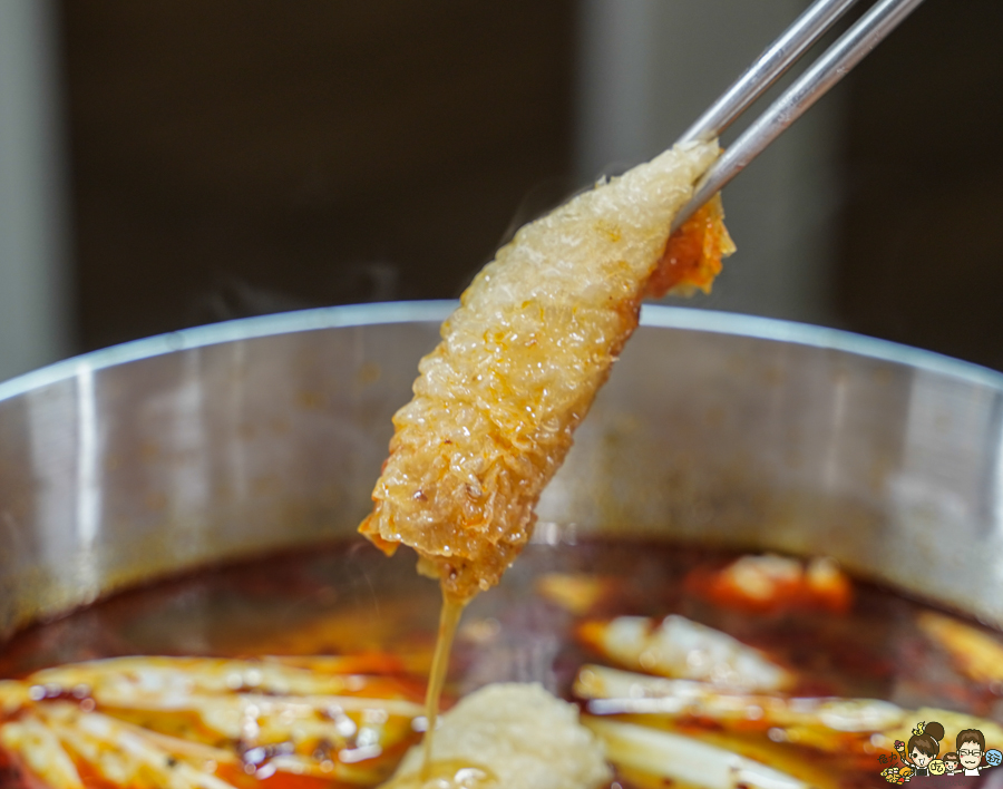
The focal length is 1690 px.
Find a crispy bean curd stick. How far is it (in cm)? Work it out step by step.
Position in the image: (533, 366)
Edge pixels: (392, 549), (693, 142)
Apparent size = sqrt((693 - 392)**2 + (549 - 142)**2) = 506 px
Physical size ~ 8.8 cm
Distance = focal length * physical size / apparent size = 1690 * 8.8 / 506 = 29.4 cm
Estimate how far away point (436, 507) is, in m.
0.283
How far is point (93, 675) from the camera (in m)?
0.367
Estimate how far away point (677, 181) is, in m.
0.291
